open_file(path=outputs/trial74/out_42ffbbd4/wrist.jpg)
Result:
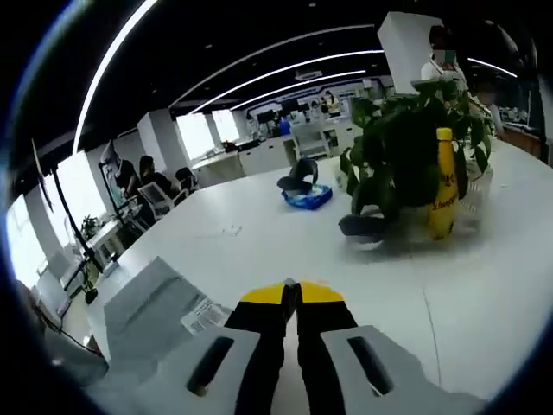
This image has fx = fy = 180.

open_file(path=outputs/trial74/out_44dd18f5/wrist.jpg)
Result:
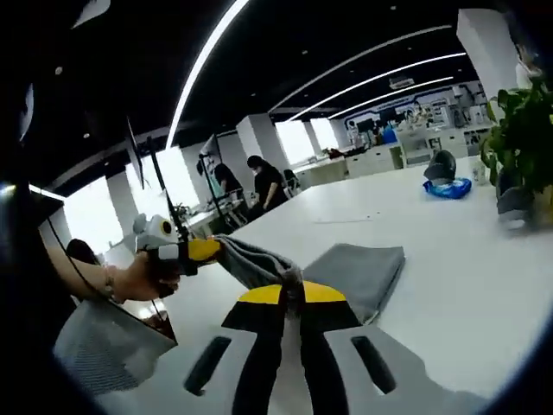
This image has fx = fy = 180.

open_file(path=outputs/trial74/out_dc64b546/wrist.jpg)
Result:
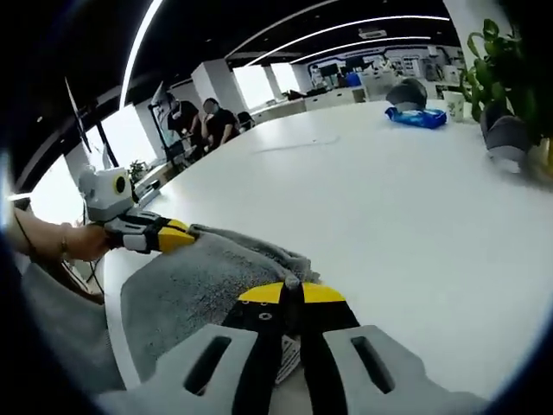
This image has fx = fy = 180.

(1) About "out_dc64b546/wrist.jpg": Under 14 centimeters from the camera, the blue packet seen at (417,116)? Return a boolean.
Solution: False
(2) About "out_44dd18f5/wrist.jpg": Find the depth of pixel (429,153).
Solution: ~188.2 centimeters.
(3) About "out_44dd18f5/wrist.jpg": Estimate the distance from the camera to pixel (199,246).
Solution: ~21.5 centimeters.
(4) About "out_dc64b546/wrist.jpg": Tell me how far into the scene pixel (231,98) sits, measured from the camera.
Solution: ~386.5 centimeters.
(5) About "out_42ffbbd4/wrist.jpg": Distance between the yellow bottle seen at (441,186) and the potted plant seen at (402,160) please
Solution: ~8.5 centimeters.
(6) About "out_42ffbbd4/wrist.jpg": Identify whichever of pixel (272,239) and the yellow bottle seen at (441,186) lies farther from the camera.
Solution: Pixel (272,239).
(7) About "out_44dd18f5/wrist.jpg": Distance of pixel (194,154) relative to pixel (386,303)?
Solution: ~538.2 centimeters.
